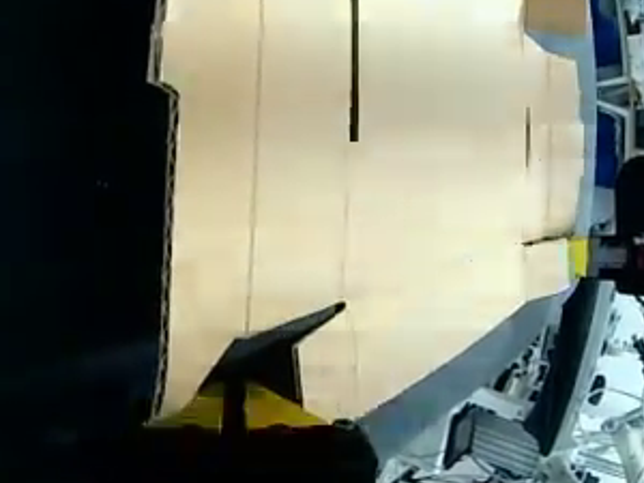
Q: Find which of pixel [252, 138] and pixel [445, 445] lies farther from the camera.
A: pixel [445, 445]
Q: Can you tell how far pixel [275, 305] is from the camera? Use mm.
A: 109
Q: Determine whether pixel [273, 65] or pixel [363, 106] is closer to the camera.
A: pixel [273, 65]
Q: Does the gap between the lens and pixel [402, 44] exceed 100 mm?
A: yes
